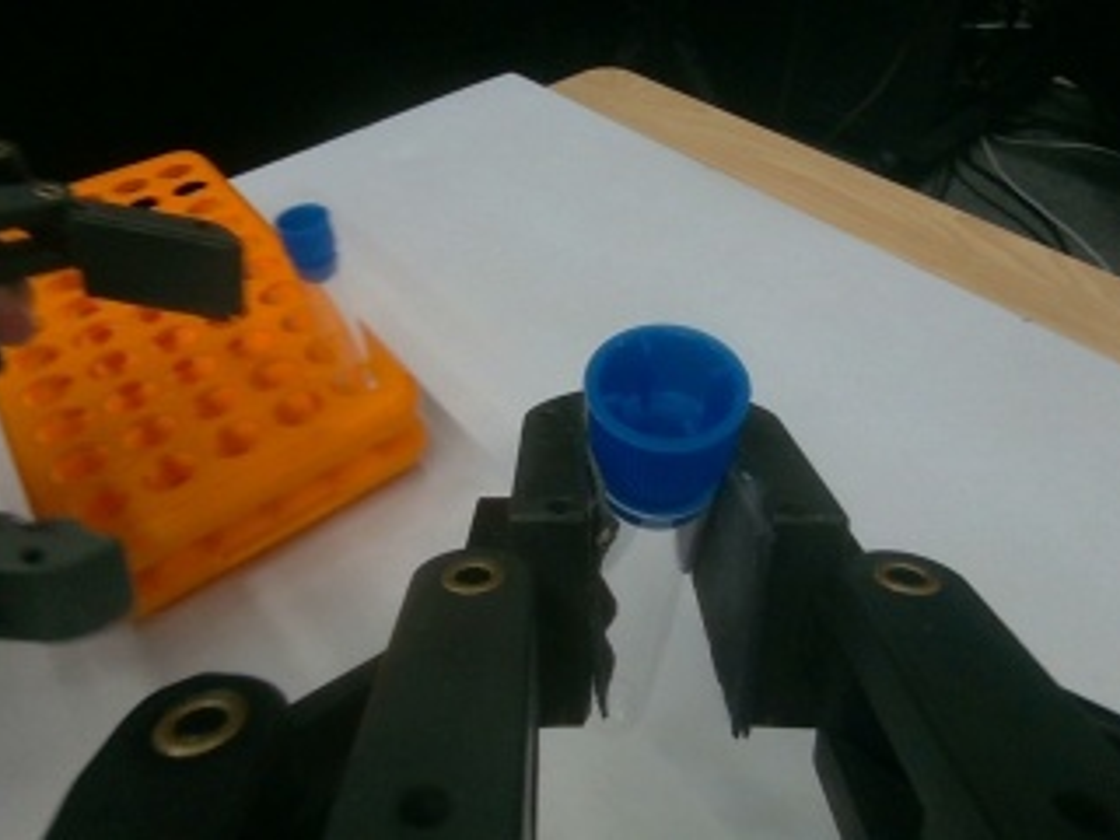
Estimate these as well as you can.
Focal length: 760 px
### Would cropping away the right half of the photo leave the part of the orange rack at pixel (201, 428) in it?
A: yes B: no
A

### If you stood where the camera is, facing the same way, which way, right or left, would you turn your head to look straight at the orange rack at pixel (201, 428)?
A: left B: right
A

